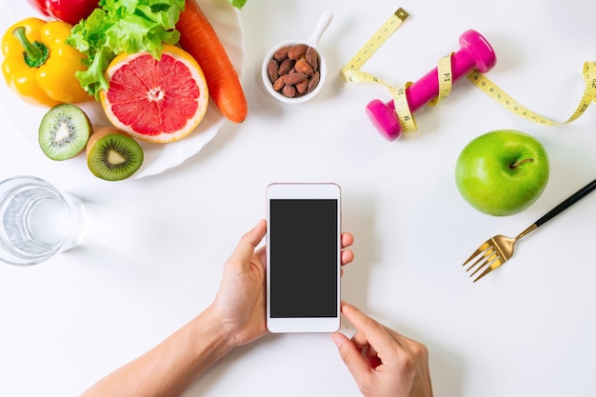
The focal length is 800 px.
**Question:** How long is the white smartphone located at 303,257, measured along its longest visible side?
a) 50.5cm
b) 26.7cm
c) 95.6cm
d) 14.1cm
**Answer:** d

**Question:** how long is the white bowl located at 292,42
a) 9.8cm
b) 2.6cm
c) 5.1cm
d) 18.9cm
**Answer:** a

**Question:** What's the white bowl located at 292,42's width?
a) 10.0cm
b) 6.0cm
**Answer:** b

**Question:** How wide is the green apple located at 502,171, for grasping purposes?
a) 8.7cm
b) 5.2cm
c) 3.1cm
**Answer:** a

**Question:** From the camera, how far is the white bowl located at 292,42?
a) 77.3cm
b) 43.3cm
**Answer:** a

